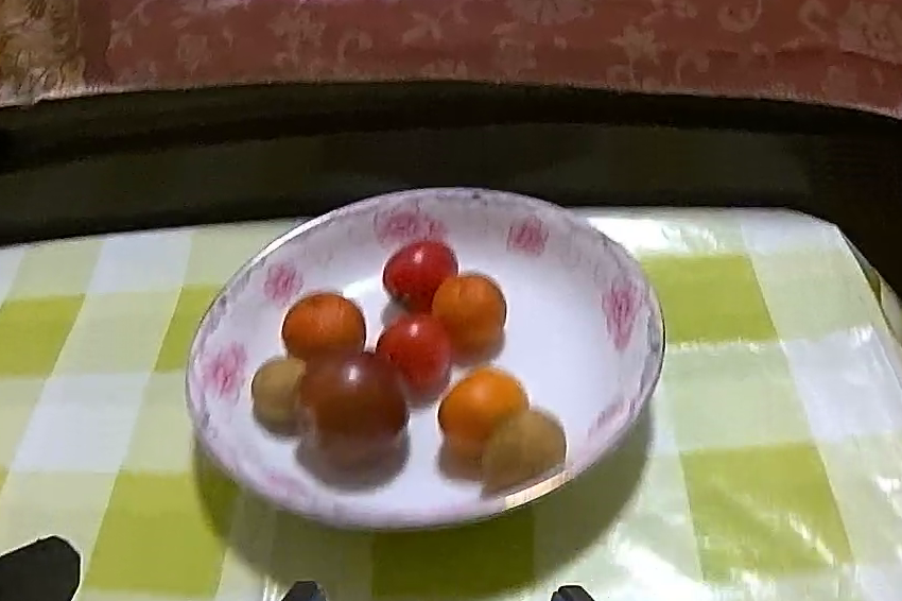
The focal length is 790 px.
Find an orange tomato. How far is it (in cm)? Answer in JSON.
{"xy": [488, 394], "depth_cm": 27.1}
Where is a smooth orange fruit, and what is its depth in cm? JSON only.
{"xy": [323, 322], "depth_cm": 30.6}
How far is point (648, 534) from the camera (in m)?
0.27
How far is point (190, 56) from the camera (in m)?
0.36
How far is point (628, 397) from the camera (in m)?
0.27
